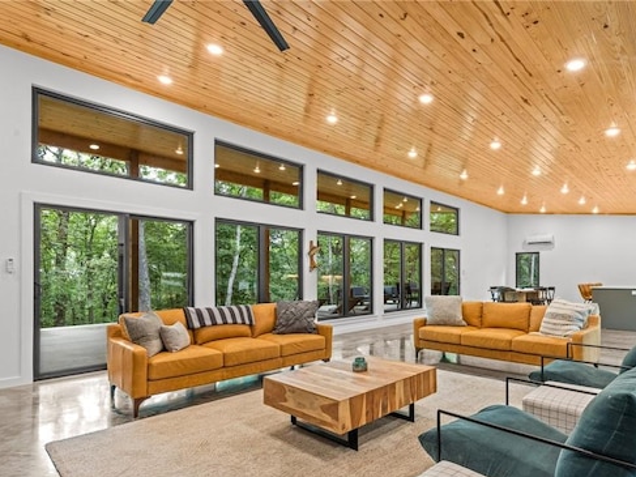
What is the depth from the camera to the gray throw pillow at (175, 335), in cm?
391.6
